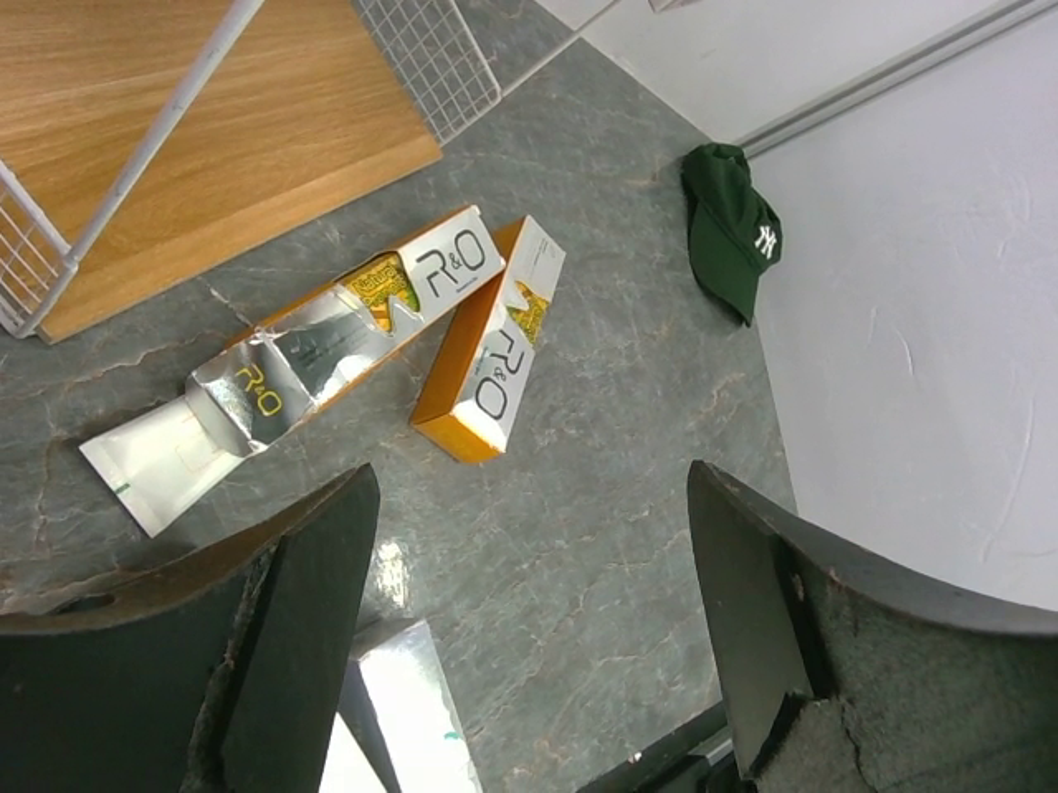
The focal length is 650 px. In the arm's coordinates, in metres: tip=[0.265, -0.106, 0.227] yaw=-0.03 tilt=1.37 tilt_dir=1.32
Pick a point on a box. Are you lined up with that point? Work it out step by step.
Box: at (480, 375)
Where the gripper would land if lowered straight down: (180, 573)
Gap right in the picture ≈ 0.137 m
Gap up in the picture ≈ 0.129 m
Picture right, in the arm's axes = (cos(yaw), sin(yaw)) = (cos(-0.03), sin(-0.03)) = (1.000, -0.030)
Picture up, in the arm's axes = (-sin(yaw), cos(yaw)) = (0.030, 1.000)
Move = gap right × picture right + gap up × picture up = 0.137 × (1.000, -0.030) + 0.129 × (0.030, 1.000) = (0.141, 0.125) m
Goal = tip + move = (0.265, -0.106) + (0.141, 0.125) = (0.406, 0.019) m
Length of the move = √(0.141² + 0.125²) = 0.188 m
Lined up (within 0.02 m)? 0.188 ≥ 0.02, so no
